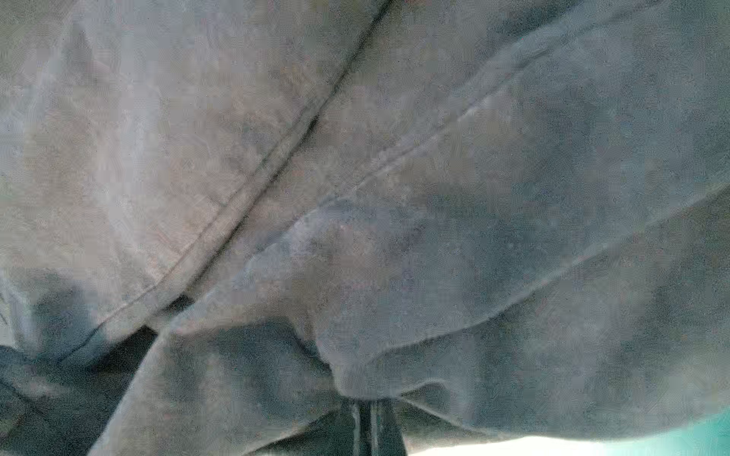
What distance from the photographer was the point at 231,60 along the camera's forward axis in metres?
0.068

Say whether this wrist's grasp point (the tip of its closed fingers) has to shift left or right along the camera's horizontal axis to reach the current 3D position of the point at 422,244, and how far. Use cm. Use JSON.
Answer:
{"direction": "right", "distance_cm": 1.8}

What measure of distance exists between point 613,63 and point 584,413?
0.087m

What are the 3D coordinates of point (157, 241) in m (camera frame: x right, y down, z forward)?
(-0.070, 0.001, 0.087)

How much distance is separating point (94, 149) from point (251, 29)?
7.6cm

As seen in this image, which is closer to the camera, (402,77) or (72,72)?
(402,77)

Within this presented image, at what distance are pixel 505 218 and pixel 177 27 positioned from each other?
0.339 ft

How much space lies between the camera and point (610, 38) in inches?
2.21

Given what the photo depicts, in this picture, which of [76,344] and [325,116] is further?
[76,344]

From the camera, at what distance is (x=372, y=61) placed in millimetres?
67

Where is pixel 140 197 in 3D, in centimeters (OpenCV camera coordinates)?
(-7.3, -1.3, 8.5)

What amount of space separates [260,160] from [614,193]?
9.3 centimetres

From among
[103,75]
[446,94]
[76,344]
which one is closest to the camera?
[446,94]

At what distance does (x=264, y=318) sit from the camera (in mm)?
85

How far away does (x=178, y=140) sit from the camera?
0.077m

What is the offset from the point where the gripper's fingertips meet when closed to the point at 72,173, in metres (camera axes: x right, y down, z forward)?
(-0.109, -0.074, 0.002)

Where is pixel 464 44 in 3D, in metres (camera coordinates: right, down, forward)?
(0.025, -0.044, 0.062)

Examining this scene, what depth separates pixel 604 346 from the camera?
72mm

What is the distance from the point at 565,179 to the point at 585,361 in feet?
0.163

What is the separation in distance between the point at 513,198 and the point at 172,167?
0.100 metres

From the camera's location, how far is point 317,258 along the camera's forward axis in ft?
0.251

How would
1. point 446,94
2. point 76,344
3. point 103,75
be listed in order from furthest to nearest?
1. point 76,344
2. point 103,75
3. point 446,94

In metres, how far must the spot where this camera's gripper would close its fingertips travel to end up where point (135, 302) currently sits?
0.088

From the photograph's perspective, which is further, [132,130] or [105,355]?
[105,355]

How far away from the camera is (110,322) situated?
0.099 metres

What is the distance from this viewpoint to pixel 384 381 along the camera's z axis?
2.99 inches
